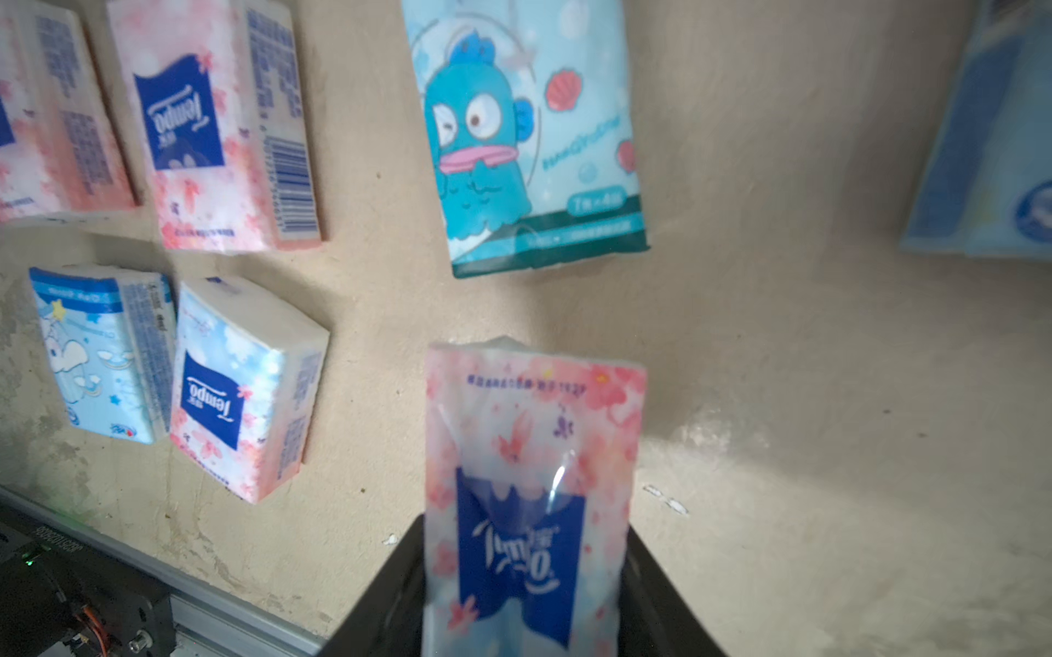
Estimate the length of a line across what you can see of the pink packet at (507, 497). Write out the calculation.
Real size: about 3.9 cm
Endpoints: (427, 496), (629, 499)
Size in the image = sqrt((629 - 427)^2 + (499 - 496)^2) = 202 px
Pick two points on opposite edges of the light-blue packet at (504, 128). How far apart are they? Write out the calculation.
Real size: about 5.1 cm
Endpoints: (429, 139), (629, 112)
Size in the image = sqrt((629 - 429)^2 + (139 - 112)^2) = 202 px
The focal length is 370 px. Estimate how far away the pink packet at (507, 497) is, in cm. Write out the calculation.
Distance from the camera = focal length * real size / size in the image = 370 * 3.9 / 202 = 7.1 cm
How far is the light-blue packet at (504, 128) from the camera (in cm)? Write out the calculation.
Distance from the camera = focal length * real size / size in the image = 370 * 5.1 / 202 = 9.3 cm
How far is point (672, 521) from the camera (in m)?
0.14
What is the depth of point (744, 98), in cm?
10.1
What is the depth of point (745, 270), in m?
0.11
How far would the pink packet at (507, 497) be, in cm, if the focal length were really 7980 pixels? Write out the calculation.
Distance from the camera = focal length * real size / size in the image = 7980 * 3.9 / 202 = 154.1 cm
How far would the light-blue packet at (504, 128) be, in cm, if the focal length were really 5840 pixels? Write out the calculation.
Distance from the camera = focal length * real size / size in the image = 5840 * 5.1 / 202 = 147.4 cm
